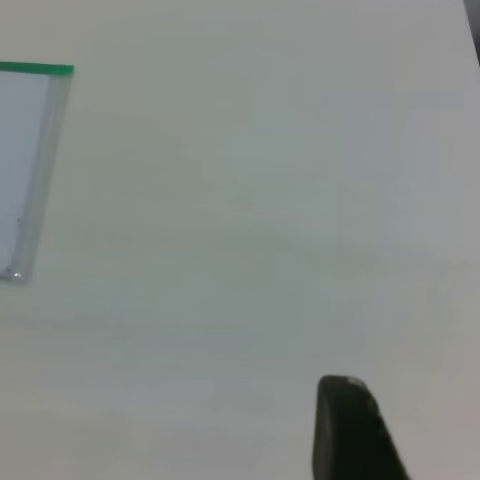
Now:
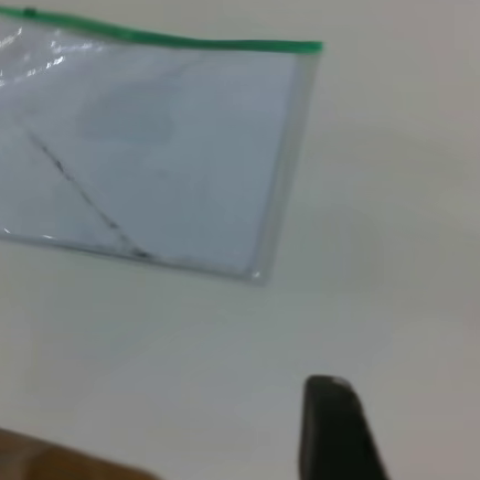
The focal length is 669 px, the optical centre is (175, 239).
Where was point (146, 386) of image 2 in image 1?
out of view
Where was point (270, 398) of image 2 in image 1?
[33, 390]
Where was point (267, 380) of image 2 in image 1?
[29, 373]
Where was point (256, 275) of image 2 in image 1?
[16, 275]
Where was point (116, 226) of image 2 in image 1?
out of view
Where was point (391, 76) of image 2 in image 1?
[134, 95]
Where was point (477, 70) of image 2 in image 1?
[205, 90]
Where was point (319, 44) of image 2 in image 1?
[70, 67]
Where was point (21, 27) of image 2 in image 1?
out of view
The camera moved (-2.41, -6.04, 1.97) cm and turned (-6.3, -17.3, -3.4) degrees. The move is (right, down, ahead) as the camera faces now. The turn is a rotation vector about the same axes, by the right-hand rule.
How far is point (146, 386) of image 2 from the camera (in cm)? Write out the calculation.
Match in image 1: out of view, so can't triangulate
Depth by eye ≈ 49.0 cm
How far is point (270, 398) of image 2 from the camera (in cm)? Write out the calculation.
Match in image 1: (33, 390)
Lens distortion: small
Without the rotation = (33, 390) rotated by (6.3, 17.3, 3.4) degrees = (232, 309)
Disparity in y = 309 - 398 = -89 px
Pixels from centre = 309 - 239 = 70 px
Depth = (focal length · move down - pixels from centre · move ahead) / disparity = (669 · (-6.04) - 70 · 1.97) / (-89) = (-4040.76 - 137.9) / (-89) = -4178.66 / (-89) = 47.0 cm
